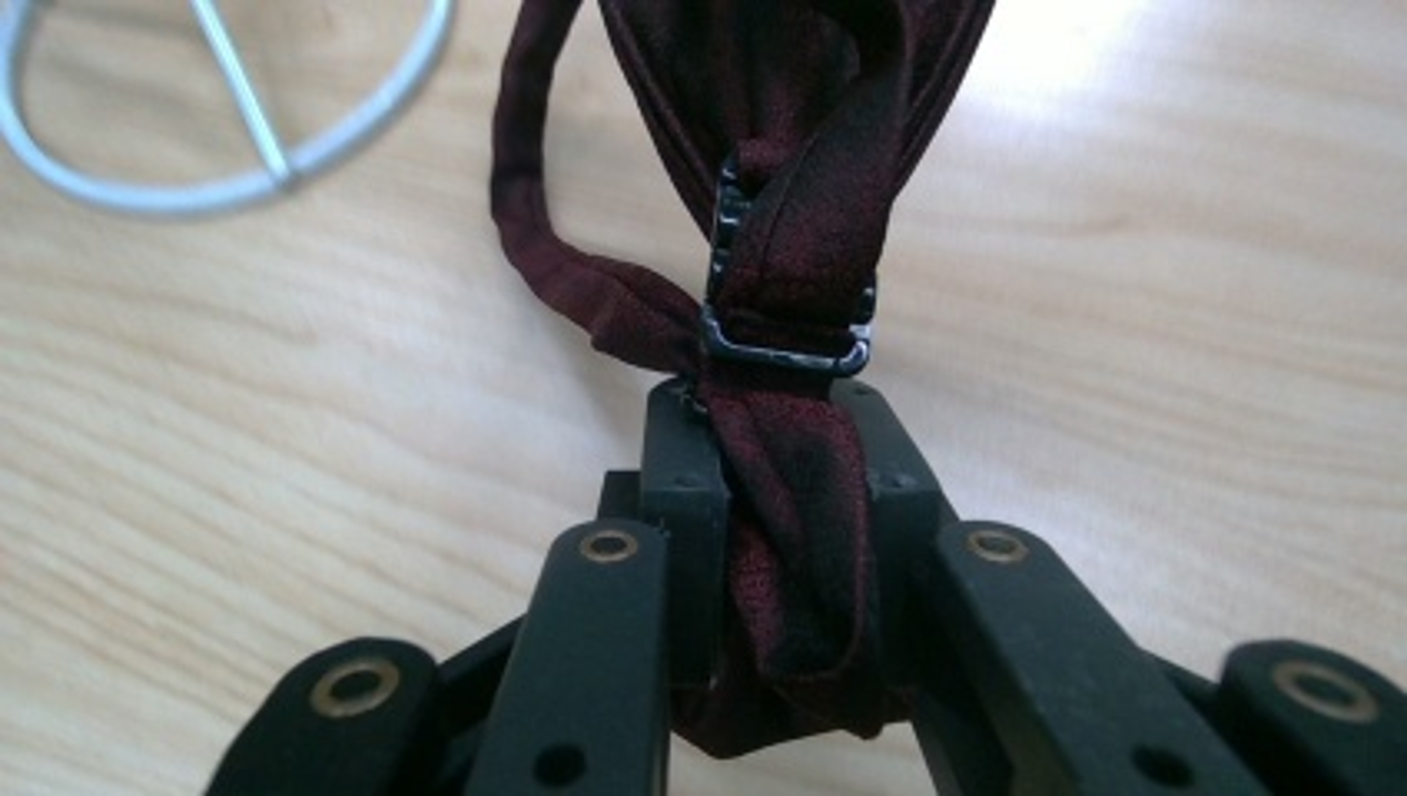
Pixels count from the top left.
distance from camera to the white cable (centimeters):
19.7
